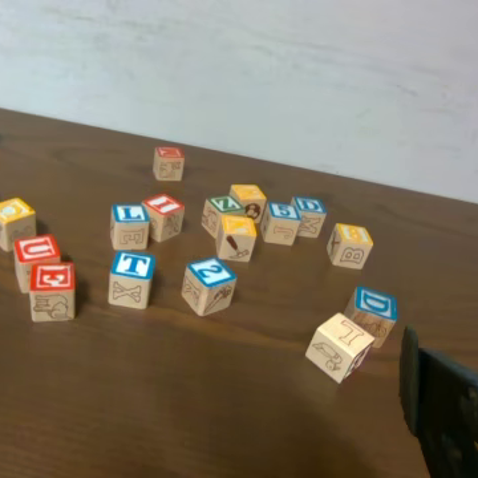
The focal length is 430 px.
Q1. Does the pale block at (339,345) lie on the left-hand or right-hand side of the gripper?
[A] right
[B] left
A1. [A] right

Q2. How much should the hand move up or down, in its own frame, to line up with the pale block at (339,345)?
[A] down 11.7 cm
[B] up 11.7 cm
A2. [A] down 11.7 cm

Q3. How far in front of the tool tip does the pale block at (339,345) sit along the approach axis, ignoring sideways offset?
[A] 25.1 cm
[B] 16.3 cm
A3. [B] 16.3 cm

